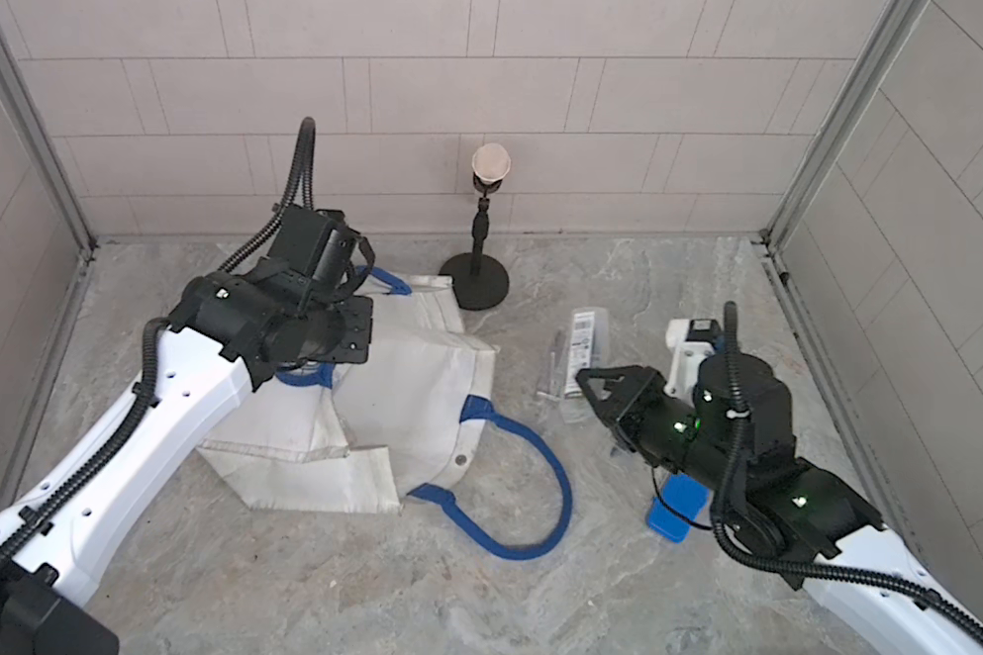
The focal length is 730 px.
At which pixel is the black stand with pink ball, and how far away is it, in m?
(490, 163), 0.948 m
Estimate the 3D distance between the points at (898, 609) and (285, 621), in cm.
60.0
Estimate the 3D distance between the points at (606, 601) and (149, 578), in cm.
53.7
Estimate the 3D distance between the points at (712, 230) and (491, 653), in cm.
80.7
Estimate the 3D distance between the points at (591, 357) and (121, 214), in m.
0.827
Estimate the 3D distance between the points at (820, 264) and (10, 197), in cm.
121.8
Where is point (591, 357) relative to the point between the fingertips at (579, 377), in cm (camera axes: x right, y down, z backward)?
1.3, -2.1, -0.1
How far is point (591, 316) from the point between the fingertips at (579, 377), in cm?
7.5
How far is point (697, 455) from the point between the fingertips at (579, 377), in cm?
16.7
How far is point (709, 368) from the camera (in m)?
0.597
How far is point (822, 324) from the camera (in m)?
1.161
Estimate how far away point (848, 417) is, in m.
1.057
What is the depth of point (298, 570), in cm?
87.0
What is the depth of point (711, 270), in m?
1.186
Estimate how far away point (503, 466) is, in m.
0.963
